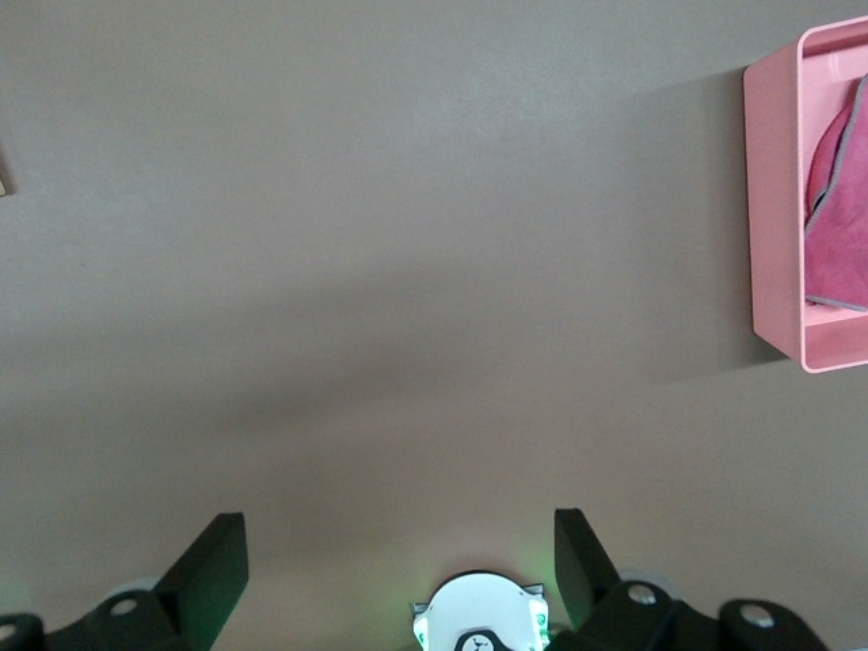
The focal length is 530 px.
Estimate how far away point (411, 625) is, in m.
0.73
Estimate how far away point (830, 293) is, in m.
0.59
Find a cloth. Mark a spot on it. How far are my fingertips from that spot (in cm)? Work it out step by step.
Where the fingertips would meet: at (402, 518), depth: about 16.4 cm
Cloth: at (841, 219), depth: about 56.4 cm
Ahead = object depth - fingertip depth = 56.4 - 16.4 = 40.0 cm
Right of the fingertips: about 45.0 cm
Down from the fingertips: about -17.8 cm
Total distance = sqrt(ahead^2 + right^2 + down^2) = sqrt(40.0^2 + 45.0^2 + (-17.8)^2) = 62.8 cm
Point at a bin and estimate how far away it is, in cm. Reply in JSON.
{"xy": [773, 204], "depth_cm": 52.7}
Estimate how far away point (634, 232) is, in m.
0.59
